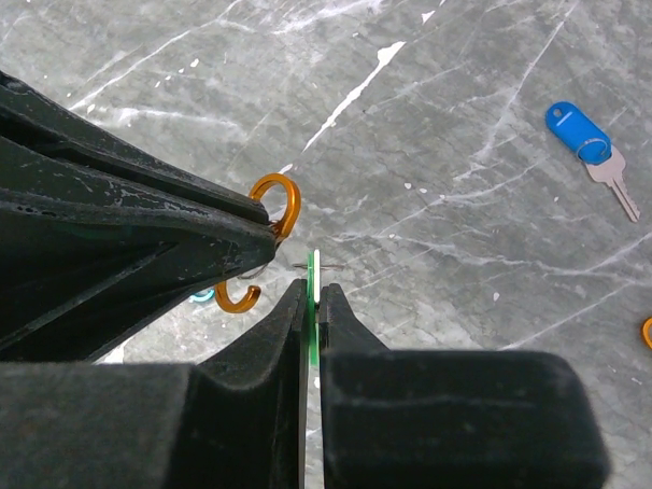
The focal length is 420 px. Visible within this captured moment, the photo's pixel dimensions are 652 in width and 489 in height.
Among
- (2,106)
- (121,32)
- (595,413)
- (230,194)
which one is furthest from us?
(121,32)

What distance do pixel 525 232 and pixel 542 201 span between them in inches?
0.91

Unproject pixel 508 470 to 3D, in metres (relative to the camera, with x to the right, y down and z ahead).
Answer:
(0.012, 0.015, 0.028)

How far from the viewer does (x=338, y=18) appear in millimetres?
290

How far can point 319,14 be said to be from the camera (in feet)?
0.956

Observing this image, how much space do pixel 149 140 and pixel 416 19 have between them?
0.673ft

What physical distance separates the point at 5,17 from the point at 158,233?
327 mm

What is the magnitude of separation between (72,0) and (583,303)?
16.44 inches

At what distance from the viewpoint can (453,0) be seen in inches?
11.13

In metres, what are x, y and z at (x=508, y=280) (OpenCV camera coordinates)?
(0.120, 0.024, 0.276)

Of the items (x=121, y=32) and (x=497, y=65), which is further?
(x=121, y=32)

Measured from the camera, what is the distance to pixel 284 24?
0.963 feet

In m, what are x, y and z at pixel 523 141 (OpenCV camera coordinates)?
(0.132, -0.068, 0.277)

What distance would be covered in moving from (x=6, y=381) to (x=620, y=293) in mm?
321

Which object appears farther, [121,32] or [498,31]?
[121,32]

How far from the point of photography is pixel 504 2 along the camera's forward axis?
0.279 metres

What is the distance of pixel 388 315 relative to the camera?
0.283m

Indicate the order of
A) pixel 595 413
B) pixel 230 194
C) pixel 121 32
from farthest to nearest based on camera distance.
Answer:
1. pixel 121 32
2. pixel 595 413
3. pixel 230 194

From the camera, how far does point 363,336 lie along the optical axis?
0.092 metres

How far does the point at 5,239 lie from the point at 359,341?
7.6 cm

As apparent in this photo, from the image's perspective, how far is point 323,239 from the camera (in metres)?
0.288

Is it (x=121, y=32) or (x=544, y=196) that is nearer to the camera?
(x=544, y=196)

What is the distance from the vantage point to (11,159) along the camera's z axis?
0.253 feet
